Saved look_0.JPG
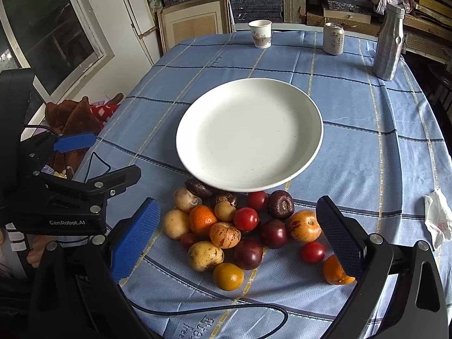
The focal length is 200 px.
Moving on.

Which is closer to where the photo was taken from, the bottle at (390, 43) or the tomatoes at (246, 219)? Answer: tomatoes
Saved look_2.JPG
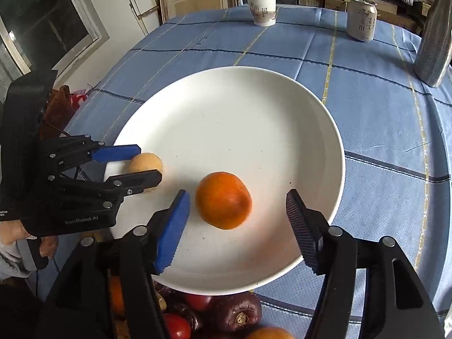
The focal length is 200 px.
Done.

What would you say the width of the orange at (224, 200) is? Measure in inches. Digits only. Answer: 1.7
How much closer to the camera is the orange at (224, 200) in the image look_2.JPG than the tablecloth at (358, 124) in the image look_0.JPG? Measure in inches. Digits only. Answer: 7.6
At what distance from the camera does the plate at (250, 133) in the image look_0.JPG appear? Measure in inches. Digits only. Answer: 14.0
